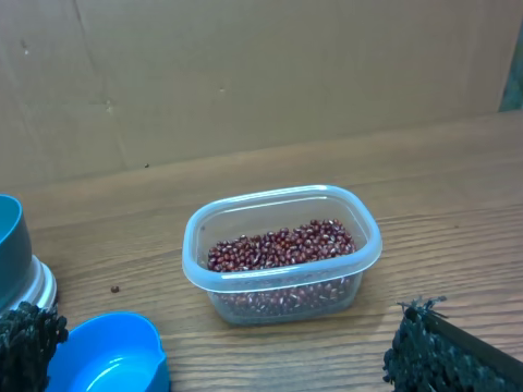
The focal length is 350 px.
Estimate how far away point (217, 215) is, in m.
0.345
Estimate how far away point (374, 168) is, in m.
0.501
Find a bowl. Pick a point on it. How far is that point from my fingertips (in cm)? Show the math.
Where the fingertips would meet: at (228, 323), depth ≈ 9.5 cm
Bowl: at (252, 294), depth ≈ 26.7 cm
Forward = object depth − fingertip depth = 26.7 − 9.5 = 17.2 cm
Right of the fingertips ≈ 1.8 cm
Down from the fingertips ≈ 4.1 cm
Straight-line distance = √(forward² + right² + down²) = √(17.2² + 1.8² + 4.1²) = 17.8 cm
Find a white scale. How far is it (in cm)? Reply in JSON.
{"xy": [39, 290], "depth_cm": 34.3}
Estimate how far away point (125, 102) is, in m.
0.584
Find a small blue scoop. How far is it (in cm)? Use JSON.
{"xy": [109, 358], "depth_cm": 28.6}
